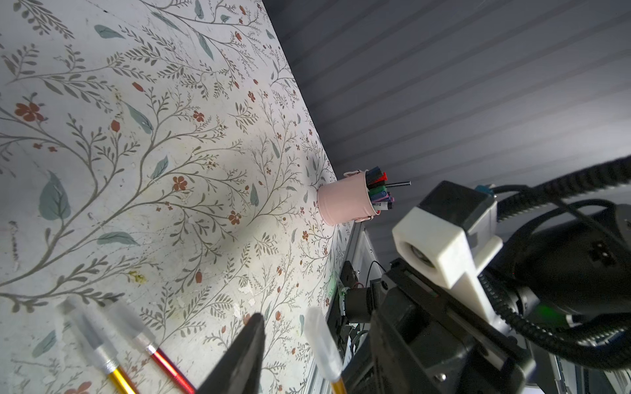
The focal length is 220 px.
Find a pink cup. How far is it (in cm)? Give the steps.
Pixel: (345, 204)
Opposite edges: (319, 207), (368, 193)
Apparent size = sqrt((368 - 319)**2 + (207 - 193)**2) = 51 px
Real size ~ 11.2 cm
Depth = focal length * real size / apparent size = 220 * 11.2 / 51 = 48.3 cm
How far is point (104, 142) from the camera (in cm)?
18.6
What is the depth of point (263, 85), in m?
0.417
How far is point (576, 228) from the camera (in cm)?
14.3
